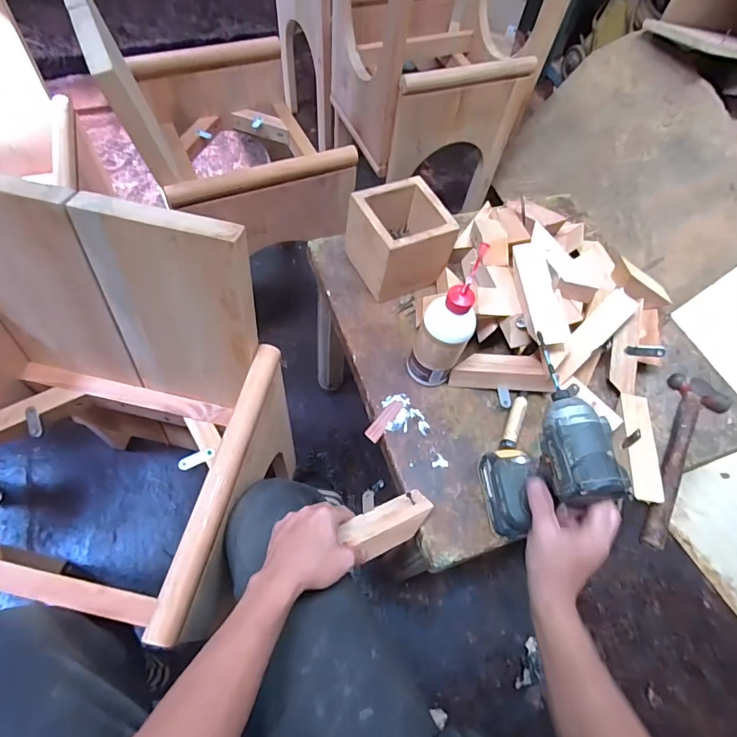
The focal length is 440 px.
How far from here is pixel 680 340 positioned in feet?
2.71

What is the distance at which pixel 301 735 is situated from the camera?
1.449 ft

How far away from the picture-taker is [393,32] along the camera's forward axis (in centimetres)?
105.3

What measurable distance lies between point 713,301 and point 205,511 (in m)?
1.35

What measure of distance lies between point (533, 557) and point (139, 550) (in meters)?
0.96

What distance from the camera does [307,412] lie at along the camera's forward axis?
50.25 inches

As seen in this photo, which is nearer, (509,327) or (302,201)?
(509,327)

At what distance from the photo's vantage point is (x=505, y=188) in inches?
62.92

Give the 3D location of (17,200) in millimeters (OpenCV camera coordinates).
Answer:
(-408, -196, 515)

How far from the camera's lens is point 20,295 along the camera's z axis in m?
0.65

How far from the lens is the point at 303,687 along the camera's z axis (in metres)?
0.46

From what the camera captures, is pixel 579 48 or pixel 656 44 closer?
pixel 656 44

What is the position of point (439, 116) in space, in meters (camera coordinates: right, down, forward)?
(0.196, -0.698, 1.226)

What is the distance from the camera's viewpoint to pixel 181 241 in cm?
50.2

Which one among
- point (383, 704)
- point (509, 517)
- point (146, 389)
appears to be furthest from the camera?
point (146, 389)

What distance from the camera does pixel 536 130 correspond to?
162.4cm

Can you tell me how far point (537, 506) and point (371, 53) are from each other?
1326 millimetres

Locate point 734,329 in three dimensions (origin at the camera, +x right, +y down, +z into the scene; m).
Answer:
(0.971, -0.102, 1.176)

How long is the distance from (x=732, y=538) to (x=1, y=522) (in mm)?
1814

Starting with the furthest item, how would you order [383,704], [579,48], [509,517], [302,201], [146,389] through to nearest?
[579,48] > [302,201] > [146,389] > [509,517] > [383,704]

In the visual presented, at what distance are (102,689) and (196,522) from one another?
195 millimetres

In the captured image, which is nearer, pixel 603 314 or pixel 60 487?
pixel 603 314

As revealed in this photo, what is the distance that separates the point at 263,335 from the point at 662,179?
1259mm
